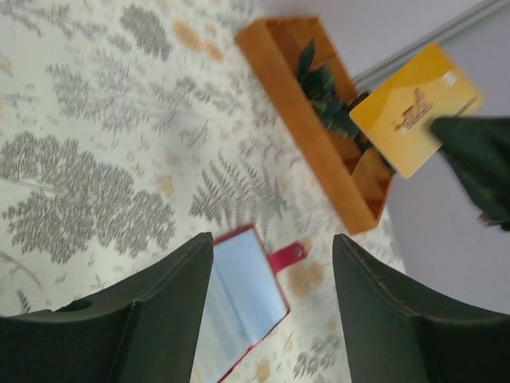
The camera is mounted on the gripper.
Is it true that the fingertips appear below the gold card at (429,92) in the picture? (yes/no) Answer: Yes.
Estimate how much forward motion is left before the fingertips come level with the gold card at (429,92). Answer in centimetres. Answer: The axial distance from the jaws to the gold card at (429,92) is 11.3 centimetres.
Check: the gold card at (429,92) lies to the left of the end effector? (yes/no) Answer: no
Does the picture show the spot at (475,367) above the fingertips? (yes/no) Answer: No.
